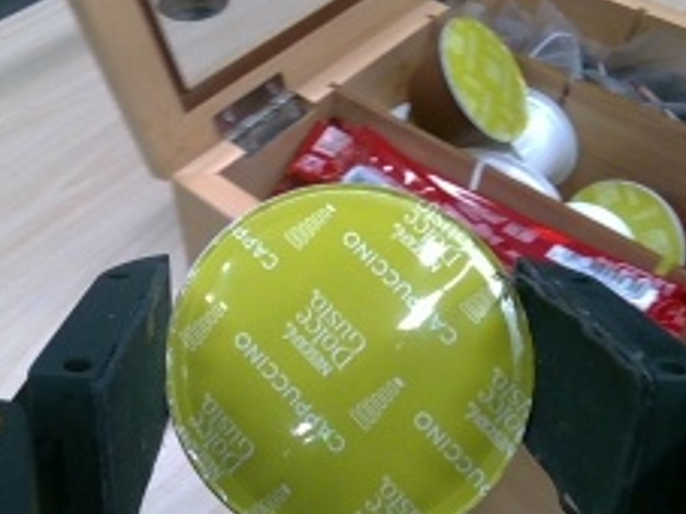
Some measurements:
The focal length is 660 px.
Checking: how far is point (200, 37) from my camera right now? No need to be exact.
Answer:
~0.25 meters
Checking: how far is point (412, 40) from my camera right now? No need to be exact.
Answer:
~0.30 meters
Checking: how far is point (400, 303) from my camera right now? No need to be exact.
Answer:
~0.08 meters
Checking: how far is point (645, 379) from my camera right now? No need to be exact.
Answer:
~0.07 meters
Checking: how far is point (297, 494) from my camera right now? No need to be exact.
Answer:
~0.08 meters
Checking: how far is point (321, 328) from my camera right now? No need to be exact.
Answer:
~0.08 meters
